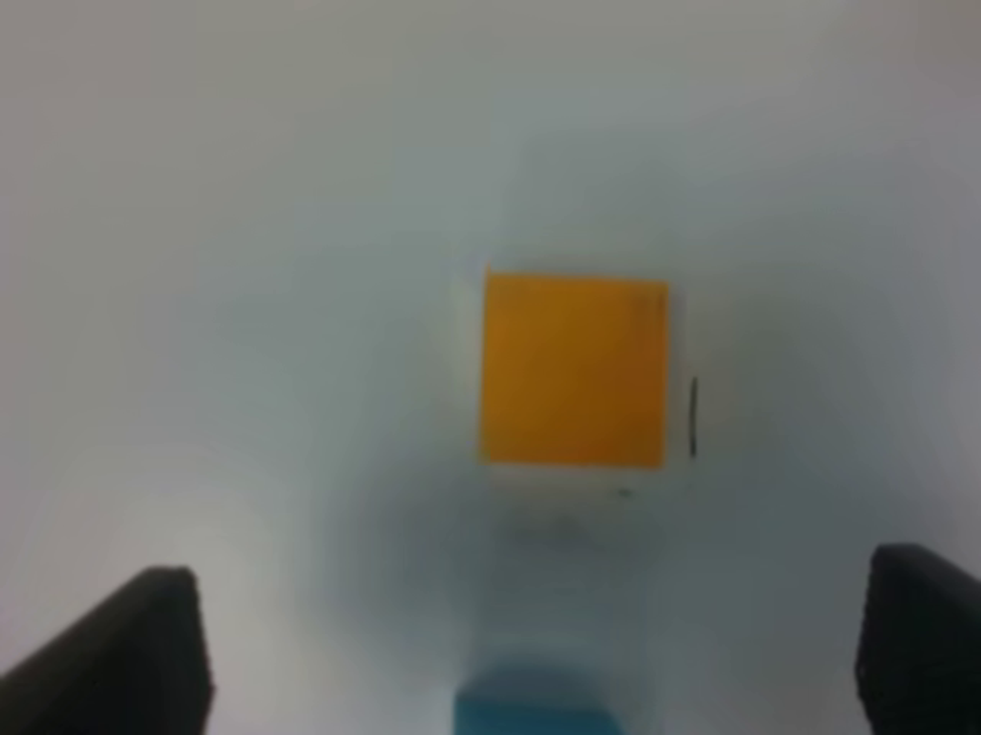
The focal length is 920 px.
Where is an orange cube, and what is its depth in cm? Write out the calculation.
Position in the image: (577, 368)
Edge pixels: (572, 464), (577, 276)
Size in the image = √((577 - 572)² + (464 - 276)²) = 188 px
True size ≈ 3.9 cm
Depth = focal length · true size / size in the image = 920 · 3.9 / 188 = 19.1 cm
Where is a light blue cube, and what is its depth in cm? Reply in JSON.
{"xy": [532, 712], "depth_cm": 22.1}
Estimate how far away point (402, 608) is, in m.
0.222
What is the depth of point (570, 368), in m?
0.192
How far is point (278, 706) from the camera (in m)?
0.218
